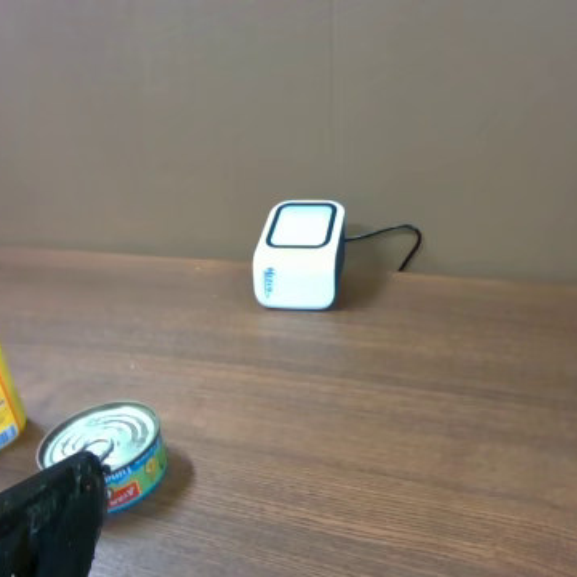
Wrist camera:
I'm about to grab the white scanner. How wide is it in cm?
9.6 cm

